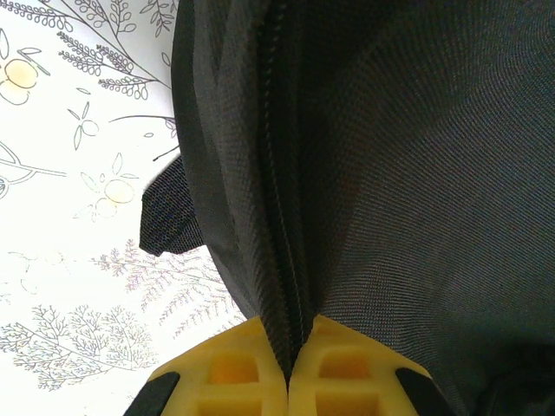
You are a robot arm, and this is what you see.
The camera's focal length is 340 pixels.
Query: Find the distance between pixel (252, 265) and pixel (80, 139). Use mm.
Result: 117 millimetres
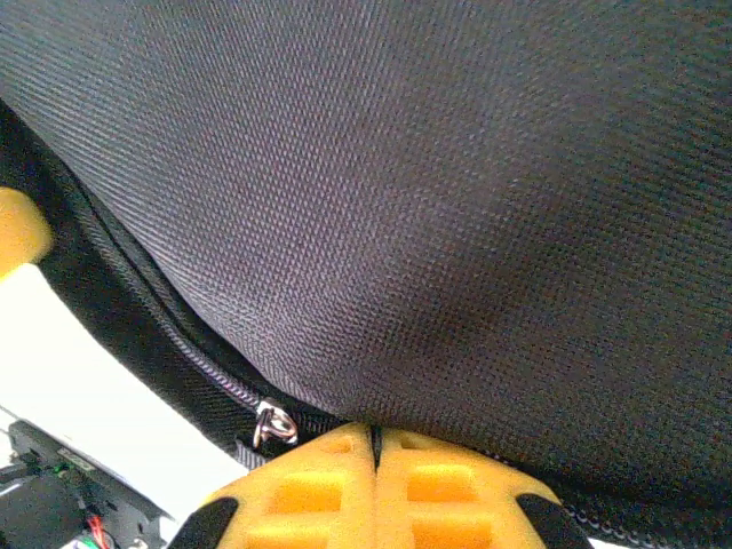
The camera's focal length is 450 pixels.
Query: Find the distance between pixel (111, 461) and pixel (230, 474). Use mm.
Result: 142 millimetres
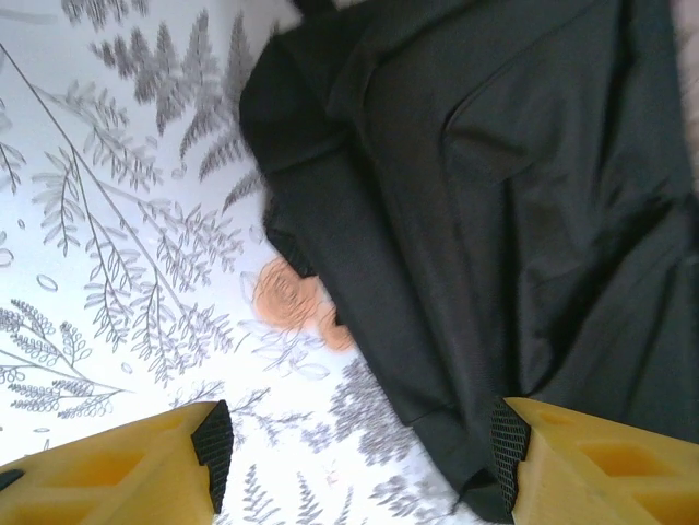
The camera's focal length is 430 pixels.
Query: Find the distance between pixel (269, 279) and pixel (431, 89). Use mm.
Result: 125 millimetres
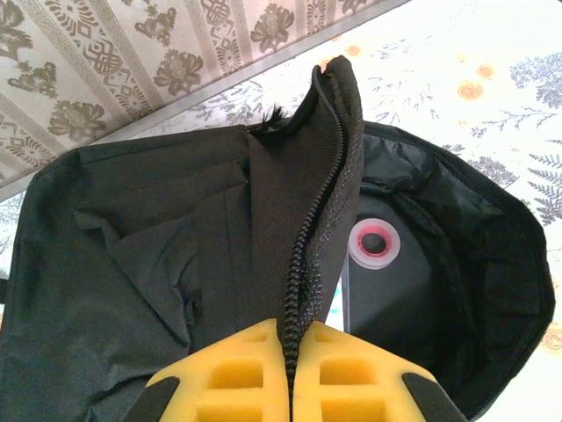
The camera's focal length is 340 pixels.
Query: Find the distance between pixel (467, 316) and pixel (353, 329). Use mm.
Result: 101 millimetres
